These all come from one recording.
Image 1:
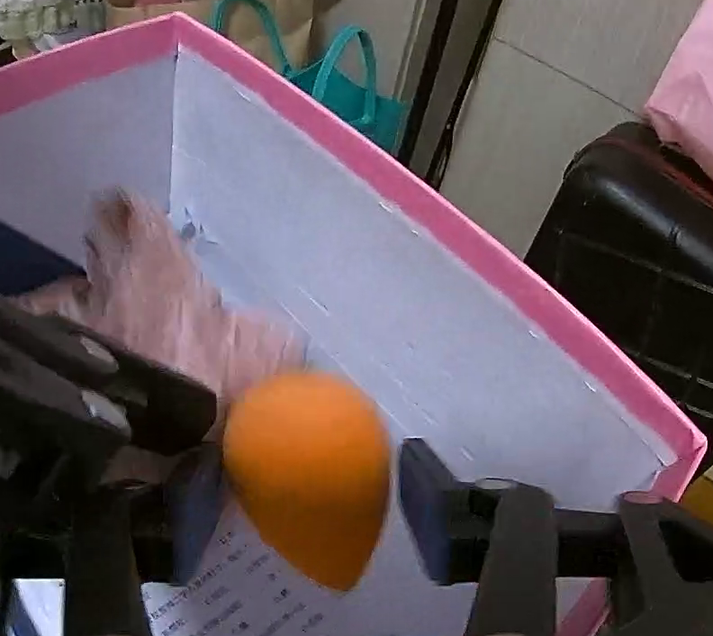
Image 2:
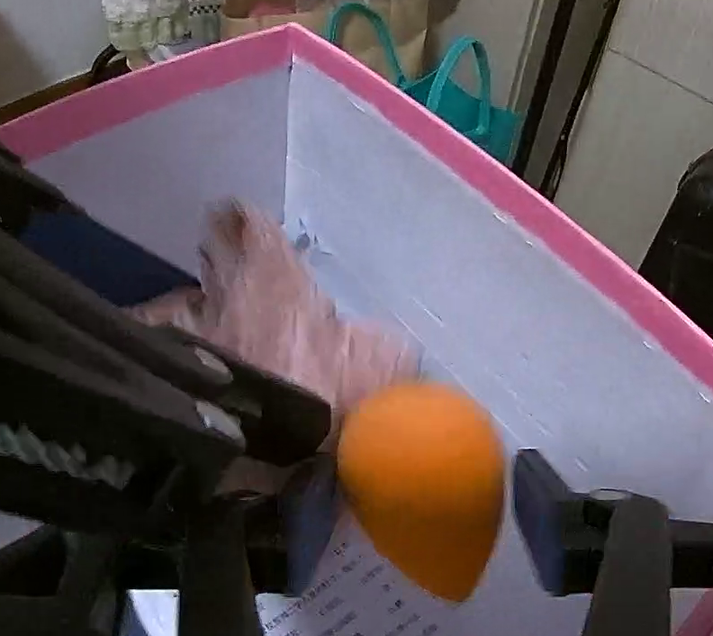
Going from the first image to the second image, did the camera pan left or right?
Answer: left
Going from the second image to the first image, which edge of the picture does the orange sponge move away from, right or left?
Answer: right
